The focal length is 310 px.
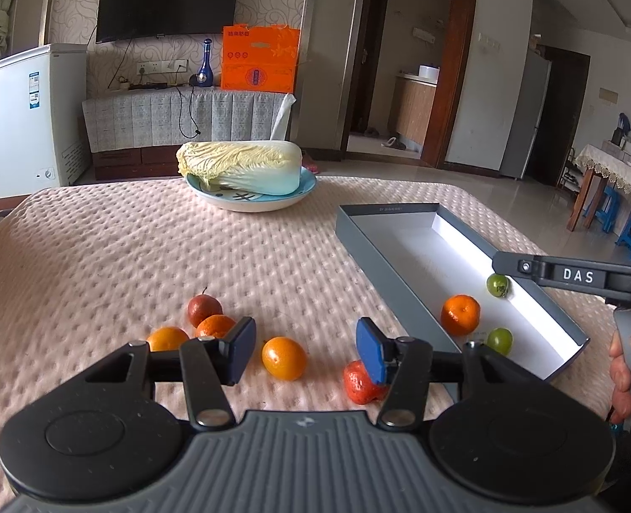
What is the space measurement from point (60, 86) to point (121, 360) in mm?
1845

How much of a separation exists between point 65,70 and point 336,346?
191.3 cm

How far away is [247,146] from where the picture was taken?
43.8 cm

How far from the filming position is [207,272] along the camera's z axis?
0.315 m

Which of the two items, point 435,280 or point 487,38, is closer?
point 435,280

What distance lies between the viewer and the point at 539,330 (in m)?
0.291

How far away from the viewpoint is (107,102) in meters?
1.281

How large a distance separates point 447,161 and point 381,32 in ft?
5.506

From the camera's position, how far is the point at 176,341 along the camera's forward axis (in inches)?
8.11

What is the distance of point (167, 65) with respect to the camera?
1589 millimetres

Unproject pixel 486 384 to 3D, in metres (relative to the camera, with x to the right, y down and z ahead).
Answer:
(0.044, 0.033, 0.067)

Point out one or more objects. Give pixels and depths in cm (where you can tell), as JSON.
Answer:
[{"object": "tangerine", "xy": [460, 314], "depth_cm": 26.3}, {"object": "orange fruit", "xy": [284, 357], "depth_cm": 21.3}, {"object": "dark red fruit", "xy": [201, 309], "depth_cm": 23.7}, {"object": "plate", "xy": [257, 199]}, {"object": "napa cabbage", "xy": [240, 166], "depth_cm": 43.2}, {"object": "grey box", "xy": [391, 277], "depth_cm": 29.4}]

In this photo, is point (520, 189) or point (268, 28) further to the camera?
point (520, 189)

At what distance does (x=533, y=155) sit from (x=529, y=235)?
2179mm

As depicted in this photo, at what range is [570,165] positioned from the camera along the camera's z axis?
2998 millimetres

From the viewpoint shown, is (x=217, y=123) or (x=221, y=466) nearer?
(x=221, y=466)

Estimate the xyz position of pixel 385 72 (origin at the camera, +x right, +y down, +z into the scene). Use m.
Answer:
(0.804, -2.082, 3.065)

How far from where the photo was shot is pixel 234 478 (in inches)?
1.63
